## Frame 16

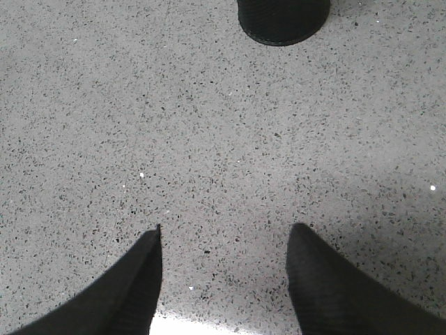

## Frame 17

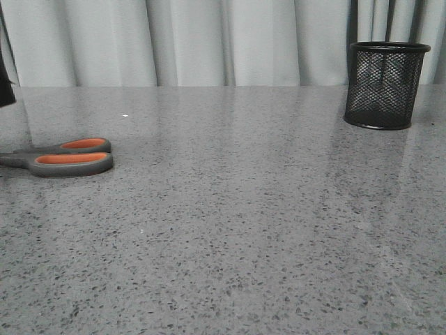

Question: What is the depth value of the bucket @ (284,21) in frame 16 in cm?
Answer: 28.2 centimeters.

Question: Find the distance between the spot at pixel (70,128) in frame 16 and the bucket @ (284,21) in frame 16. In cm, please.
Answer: 21.2 centimeters.

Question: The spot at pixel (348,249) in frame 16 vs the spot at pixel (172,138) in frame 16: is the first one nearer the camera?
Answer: Yep.

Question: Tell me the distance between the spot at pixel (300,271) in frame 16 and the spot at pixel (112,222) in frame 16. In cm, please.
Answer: 21.0 centimeters.

